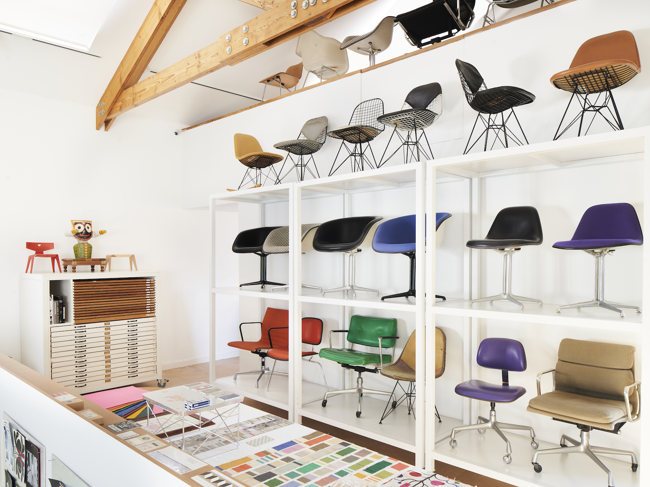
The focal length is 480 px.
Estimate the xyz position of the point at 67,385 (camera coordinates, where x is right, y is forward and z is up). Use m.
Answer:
(-2.68, 5.04, -1.48)

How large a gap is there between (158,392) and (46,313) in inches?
117

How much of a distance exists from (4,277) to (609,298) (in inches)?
228

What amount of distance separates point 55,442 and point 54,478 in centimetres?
16

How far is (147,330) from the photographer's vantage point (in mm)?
5630

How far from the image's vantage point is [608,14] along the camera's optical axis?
9.93 ft

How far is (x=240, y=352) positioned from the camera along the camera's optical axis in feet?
19.4

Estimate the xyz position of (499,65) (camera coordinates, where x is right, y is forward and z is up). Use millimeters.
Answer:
(1303, 3528, 1333)

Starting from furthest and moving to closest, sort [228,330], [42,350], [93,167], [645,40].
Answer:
[228,330] → [93,167] → [42,350] → [645,40]

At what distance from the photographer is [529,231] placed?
3.12m

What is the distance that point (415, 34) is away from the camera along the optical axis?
4154 millimetres

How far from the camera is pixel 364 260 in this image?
4582mm

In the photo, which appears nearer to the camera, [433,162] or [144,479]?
[144,479]

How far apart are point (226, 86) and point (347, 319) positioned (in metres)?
3.59

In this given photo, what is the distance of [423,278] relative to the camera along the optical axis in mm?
3258

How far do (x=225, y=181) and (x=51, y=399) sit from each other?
439 cm

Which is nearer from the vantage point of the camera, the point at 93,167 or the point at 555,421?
the point at 555,421

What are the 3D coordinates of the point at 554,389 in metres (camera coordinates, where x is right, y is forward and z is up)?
(1.52, 3.12, -0.97)

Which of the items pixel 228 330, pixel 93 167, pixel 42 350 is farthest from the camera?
pixel 228 330

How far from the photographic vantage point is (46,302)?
16.1 feet

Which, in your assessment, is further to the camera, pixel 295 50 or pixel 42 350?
pixel 295 50

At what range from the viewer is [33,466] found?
6.92ft

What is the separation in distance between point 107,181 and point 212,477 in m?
5.28
